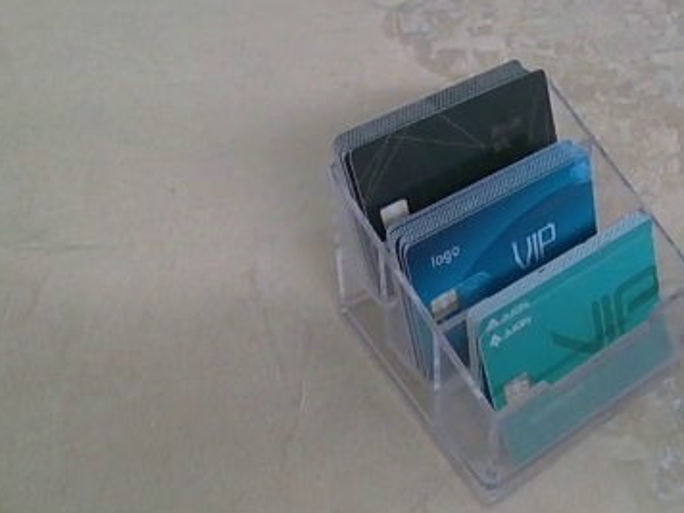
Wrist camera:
the cards located at (515, 262) observed depth	27 centimetres
the point at (596, 371) depth from viewpoint	26 centimetres
depth at the point at (179, 75)	36 centimetres
estimated depth of the point at (575, 431)	27 centimetres
depth of the point at (477, 27)	40 centimetres
